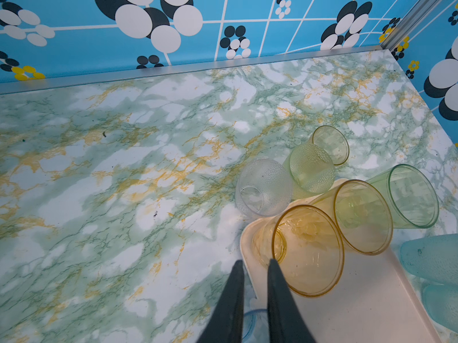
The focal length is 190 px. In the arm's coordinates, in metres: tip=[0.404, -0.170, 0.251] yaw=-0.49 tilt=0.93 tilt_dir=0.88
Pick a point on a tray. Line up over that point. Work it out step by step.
Tray: pixel (371, 309)
Where the gripper would land: (213, 261)
Error right in the picture ≈ 0.282 m
Error up in the picture ≈ -0.073 m
Picture right, in the arm's axes = (cos(yaw), sin(yaw)) = (cos(-0.49), sin(-0.49)) = (0.882, -0.471)
Picture up, in the arm's axes = (-sin(yaw), cos(yaw)) = (0.471, 0.882)
Move = error right × picture right + error up × picture up = 0.282 × (0.882, -0.471) + (-0.073) × (0.471, 0.882) = (0.214, -0.197) m
New position = tip + move = (0.404, -0.170) + (0.214, -0.197) = (0.618, -0.367) m
Distance to move = √(0.214² + (-0.197)²) = 0.291 m
Lined up already (within 0.02 m)? 0.291 ≥ 0.02, so no
